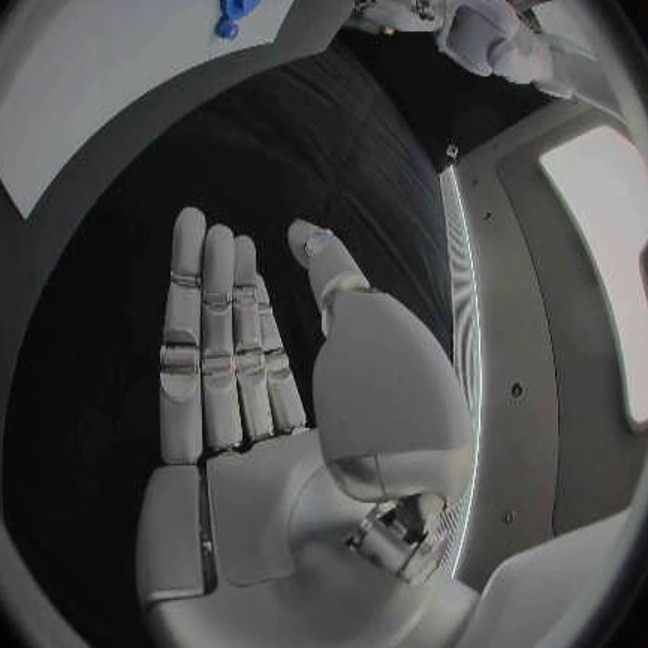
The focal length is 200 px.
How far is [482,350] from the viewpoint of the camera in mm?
1380

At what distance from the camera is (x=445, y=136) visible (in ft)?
6.687

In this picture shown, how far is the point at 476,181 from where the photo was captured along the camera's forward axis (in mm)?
1867

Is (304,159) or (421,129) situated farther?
(421,129)

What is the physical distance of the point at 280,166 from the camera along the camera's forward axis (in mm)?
680

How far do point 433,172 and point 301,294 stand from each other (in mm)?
2676

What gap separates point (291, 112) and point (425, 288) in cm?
113.8

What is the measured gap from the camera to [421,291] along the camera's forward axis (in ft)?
3.825

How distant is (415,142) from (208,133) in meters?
2.510

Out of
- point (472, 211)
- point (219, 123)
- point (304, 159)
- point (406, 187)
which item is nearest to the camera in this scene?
point (219, 123)

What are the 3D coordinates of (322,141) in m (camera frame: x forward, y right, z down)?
(0.870, 0.005, -0.752)

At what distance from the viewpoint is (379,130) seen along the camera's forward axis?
1.361m

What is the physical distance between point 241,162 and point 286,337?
0.520m

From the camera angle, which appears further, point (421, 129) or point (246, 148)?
point (421, 129)

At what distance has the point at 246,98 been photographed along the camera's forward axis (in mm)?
632

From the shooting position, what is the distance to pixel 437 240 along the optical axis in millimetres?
1590

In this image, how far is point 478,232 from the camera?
172.1 centimetres

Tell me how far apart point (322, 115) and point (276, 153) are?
20.55 inches

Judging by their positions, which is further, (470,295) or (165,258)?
(470,295)

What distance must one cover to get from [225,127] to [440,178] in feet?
9.664

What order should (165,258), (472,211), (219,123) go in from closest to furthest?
(165,258), (219,123), (472,211)

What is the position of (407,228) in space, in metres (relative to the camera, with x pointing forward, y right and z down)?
(1.227, 0.568, -0.507)

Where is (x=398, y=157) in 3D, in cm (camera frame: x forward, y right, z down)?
(146.1, 67.4, -114.9)
